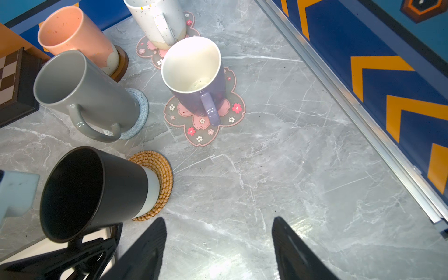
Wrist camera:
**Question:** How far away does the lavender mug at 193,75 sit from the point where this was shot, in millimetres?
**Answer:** 287 millimetres

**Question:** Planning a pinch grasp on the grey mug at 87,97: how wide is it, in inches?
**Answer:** 3.0 inches

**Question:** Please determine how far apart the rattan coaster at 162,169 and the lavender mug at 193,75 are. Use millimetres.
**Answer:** 166 millimetres

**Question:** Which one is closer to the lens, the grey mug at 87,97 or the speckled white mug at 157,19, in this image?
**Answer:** the grey mug

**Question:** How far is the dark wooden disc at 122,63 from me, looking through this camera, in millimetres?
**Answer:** 353 millimetres

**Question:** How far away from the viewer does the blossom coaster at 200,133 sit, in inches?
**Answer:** 11.1 inches

